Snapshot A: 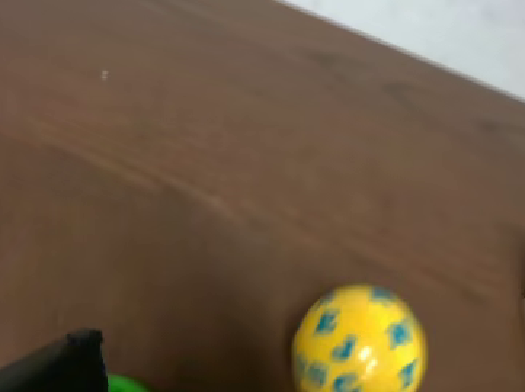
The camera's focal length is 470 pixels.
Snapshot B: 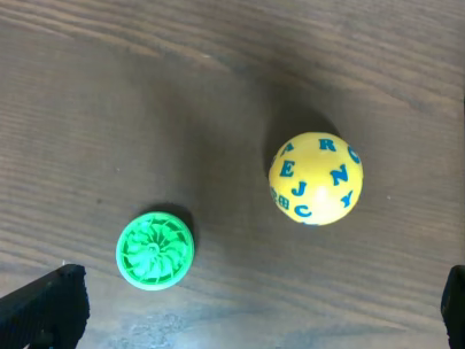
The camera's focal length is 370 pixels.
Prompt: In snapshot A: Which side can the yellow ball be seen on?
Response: right

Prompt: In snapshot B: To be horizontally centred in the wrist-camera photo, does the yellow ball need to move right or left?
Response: left

